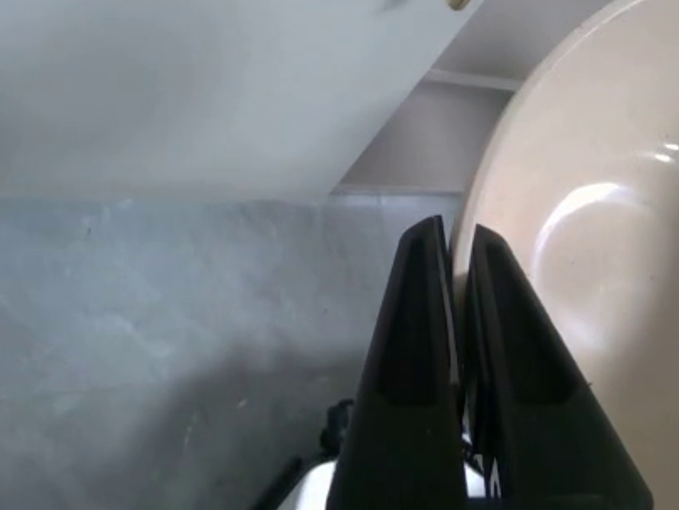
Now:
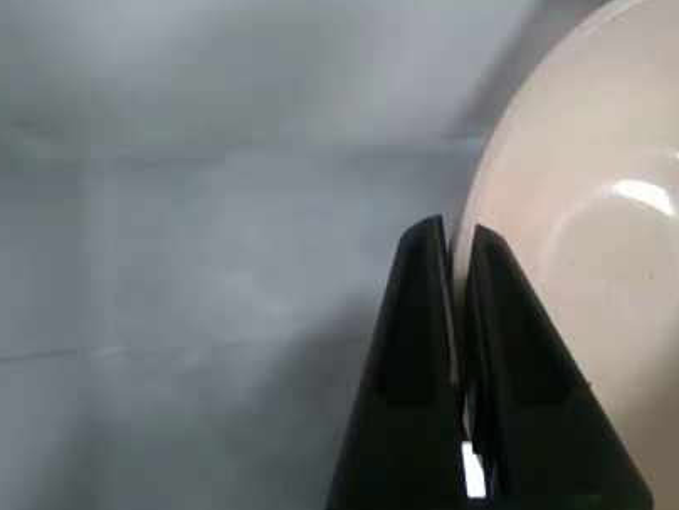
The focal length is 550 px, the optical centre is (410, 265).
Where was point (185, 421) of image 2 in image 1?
[52, 475]
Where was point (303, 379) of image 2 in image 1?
[184, 424]
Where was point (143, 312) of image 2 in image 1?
[9, 359]
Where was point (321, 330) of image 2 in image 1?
[205, 374]
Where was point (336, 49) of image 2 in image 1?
[254, 113]
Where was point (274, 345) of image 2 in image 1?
[155, 391]
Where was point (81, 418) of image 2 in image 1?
out of view
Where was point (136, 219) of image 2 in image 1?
[7, 262]
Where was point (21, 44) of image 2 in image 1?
out of view
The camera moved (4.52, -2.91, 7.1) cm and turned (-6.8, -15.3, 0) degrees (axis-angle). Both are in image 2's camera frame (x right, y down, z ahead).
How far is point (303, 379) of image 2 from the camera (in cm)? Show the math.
In image 1: (184, 424)
Lens distortion: small
With the camera's turn undone = (184, 424) rotated by (6.8, 15.3, 0) degrees = (346, 347)
Parallax in x = 346 − 303 = 43 px
Pixels from centre = 346 − 410 = -64 px
Depth = (focal length × move right − pixels from centre × move ahead) ÷ parallax = (550 × 4.52 − (-64) × 7.1) ÷ 43 = (2486 − (-454.4)) ÷ 43 = 2940.4 ÷ 43 = 68.4 cm
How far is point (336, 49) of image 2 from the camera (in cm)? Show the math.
In image 1: (254, 113)
Lens distortion: small
With the camera's turn undone = (254, 113) rotated by (6.8, 15.3, 0) degrees = (402, 47)
Parallax in x = 402 − 336 = 66 px
Pixels from centre = 402 − 410 = -8 px
Depth = (focal length × move right − pixels from centre × move ahead) ÷ parallax = (550 × 4.52 − (-8) × 7.1) ÷ 66 = (2486 − (-56.8)) ÷ 66 = 2542.8 ÷ 66 = 38.5 cm
